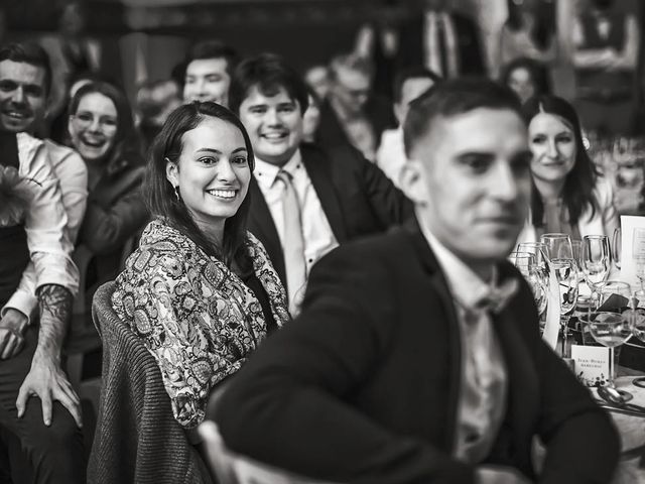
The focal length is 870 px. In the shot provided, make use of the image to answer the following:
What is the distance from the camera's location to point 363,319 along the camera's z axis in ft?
3.91

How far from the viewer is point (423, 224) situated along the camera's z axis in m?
1.32

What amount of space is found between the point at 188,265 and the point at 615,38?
5.58 meters

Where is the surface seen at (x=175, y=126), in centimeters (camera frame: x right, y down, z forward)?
(-38, -30, 226)

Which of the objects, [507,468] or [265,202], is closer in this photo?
[507,468]

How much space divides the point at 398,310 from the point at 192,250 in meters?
0.97

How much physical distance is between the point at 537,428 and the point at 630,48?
19.6 ft

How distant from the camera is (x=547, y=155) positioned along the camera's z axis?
10.2 ft

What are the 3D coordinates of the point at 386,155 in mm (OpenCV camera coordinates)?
(343, -463, 4672)

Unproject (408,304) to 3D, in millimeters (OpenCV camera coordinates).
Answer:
(121, 87, 1224)

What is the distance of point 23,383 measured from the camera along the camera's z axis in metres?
2.35

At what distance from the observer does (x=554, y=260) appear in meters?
2.39

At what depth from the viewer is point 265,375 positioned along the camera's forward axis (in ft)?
3.79

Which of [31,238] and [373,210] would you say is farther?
[373,210]

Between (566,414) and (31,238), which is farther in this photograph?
(31,238)

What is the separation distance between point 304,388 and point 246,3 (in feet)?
29.2

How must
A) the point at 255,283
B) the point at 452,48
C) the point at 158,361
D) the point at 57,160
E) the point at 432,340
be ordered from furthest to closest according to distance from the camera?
the point at 452,48
the point at 57,160
the point at 255,283
the point at 158,361
the point at 432,340

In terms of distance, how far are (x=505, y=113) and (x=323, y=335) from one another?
408 mm

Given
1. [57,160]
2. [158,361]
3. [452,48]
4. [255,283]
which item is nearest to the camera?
[158,361]

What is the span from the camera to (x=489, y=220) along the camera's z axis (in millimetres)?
1218

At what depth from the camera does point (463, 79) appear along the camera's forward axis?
1.28 metres

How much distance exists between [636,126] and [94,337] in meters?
4.96

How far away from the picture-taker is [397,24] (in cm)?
856
